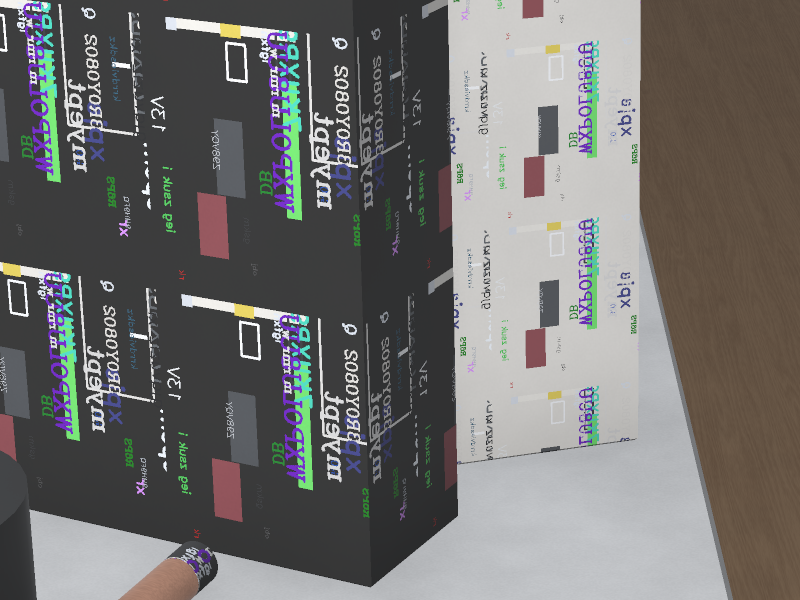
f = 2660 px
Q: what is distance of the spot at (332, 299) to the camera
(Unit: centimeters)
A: The camera is 78.0 centimeters from the spot at (332, 299).
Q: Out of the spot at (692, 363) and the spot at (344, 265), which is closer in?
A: It looks like the spot at (344, 265) is nearer.
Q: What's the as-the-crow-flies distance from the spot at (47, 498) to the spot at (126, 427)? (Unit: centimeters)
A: Roughly 4.6 centimeters in a straight line.
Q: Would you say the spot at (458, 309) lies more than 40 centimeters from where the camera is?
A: yes
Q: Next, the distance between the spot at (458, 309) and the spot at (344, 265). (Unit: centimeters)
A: About 10.6 centimeters.
